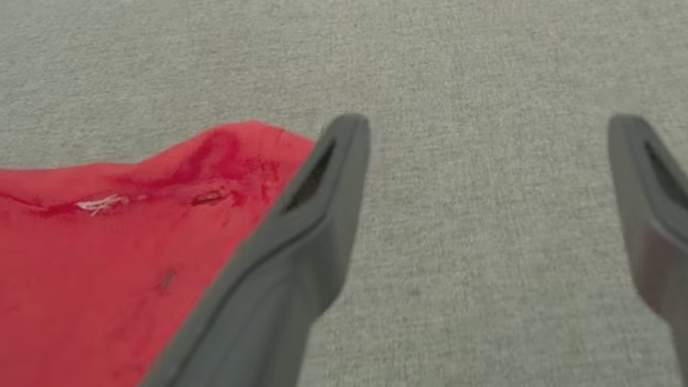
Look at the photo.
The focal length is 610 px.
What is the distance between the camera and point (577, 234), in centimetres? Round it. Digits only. 19
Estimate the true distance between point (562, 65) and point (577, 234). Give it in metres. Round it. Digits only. 0.09
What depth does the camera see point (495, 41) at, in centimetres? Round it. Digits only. 26
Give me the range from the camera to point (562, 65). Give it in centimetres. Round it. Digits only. 24
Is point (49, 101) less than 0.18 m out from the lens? no
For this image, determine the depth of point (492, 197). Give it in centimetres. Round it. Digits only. 21
